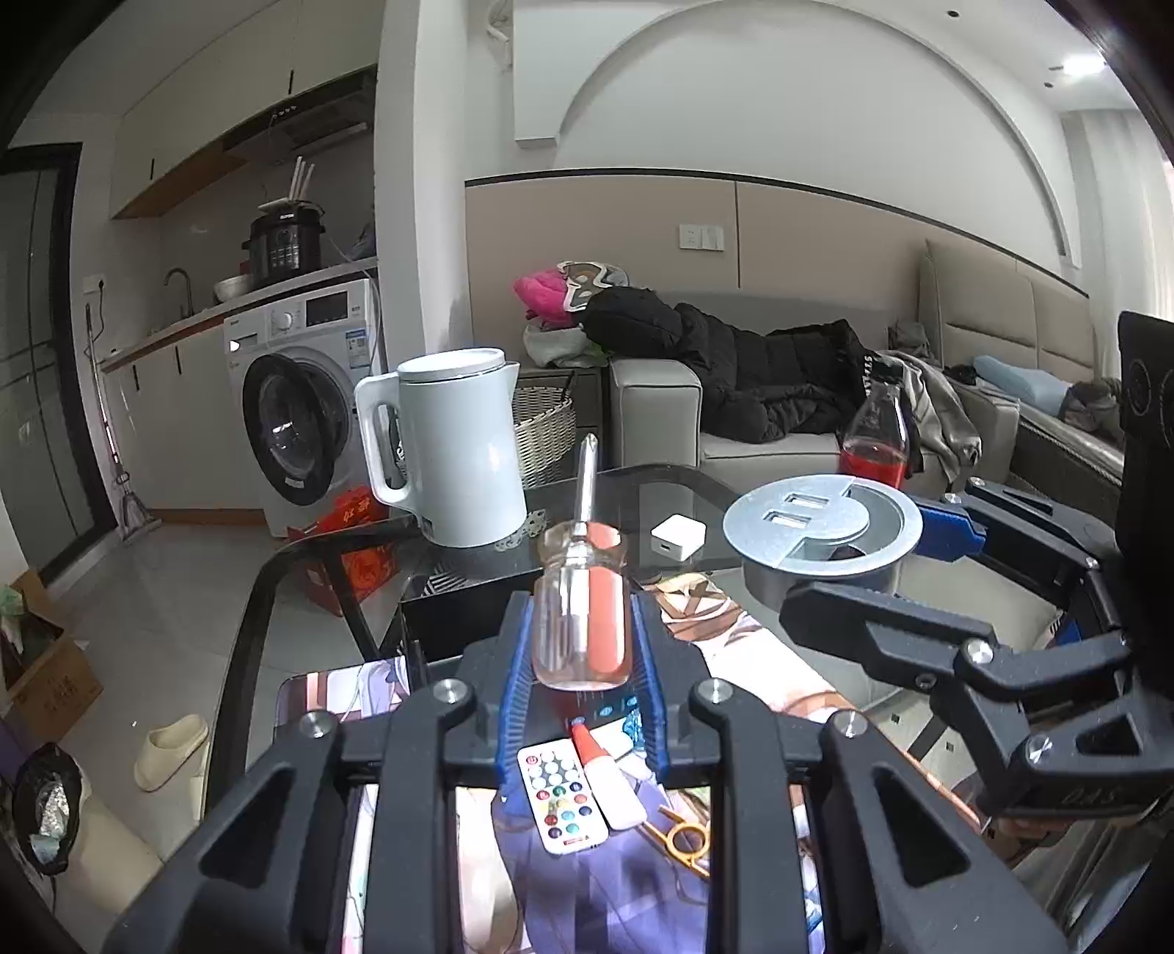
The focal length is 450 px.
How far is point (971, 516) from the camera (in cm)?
10.8
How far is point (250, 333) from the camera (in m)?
1.078
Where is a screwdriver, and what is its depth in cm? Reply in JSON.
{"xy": [584, 610], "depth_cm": 10.6}
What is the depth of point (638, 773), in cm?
25.9
